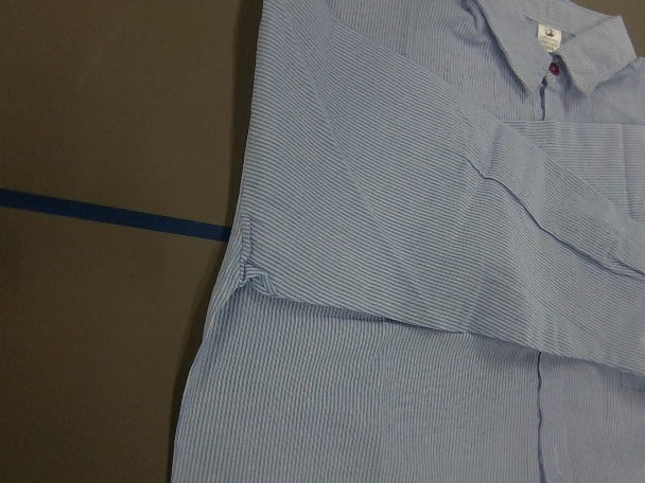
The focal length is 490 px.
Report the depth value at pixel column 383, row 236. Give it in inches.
Around 13.7 in.
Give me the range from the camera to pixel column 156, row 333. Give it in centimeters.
Roughly 28.9 cm from the viewpoint.
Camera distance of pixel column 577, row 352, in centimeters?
38.4 cm or so.
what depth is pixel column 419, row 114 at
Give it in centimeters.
I'd say 37.9 cm.
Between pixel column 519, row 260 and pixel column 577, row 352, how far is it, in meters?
About 0.086 m apart.
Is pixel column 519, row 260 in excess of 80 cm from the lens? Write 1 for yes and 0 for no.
0
